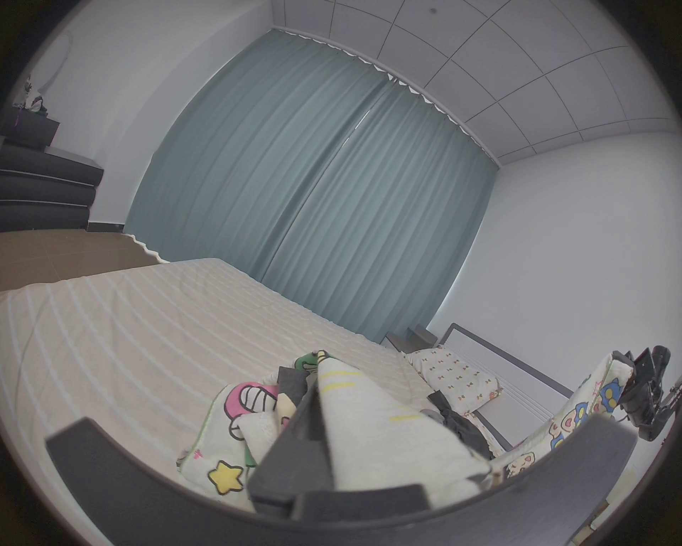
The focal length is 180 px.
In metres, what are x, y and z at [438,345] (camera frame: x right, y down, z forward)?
(0.882, 0.651, 1.449)

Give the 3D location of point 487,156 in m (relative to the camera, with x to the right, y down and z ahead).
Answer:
(1.831, -1.439, 1.653)

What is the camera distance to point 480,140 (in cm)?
156.1

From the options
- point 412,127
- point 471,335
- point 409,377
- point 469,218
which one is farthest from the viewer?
point 469,218

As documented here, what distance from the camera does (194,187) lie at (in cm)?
128.0

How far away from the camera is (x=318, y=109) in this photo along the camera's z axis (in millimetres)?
1320

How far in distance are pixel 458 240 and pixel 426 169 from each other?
31.26 inches

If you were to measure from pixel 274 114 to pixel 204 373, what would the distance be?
1.913m

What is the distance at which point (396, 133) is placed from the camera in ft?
4.801

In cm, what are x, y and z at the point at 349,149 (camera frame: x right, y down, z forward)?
(8.7, -107.8, 142.3)

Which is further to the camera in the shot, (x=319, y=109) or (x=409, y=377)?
(x=319, y=109)

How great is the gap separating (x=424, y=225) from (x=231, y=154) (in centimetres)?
187.4

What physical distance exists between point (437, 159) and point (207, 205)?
7.336 ft

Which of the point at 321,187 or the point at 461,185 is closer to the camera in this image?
the point at 321,187

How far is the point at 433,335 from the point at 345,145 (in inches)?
76.13

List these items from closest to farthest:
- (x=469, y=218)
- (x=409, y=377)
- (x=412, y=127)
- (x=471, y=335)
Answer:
(x=409, y=377), (x=471, y=335), (x=412, y=127), (x=469, y=218)

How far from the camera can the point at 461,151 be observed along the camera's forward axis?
159.4 centimetres

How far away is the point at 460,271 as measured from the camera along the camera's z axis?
1748mm

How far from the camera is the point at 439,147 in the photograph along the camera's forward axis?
1.549 m

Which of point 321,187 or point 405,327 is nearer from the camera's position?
point 321,187

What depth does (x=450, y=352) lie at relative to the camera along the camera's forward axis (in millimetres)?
1280

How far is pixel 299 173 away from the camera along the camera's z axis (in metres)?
1.390

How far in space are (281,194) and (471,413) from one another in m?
2.098
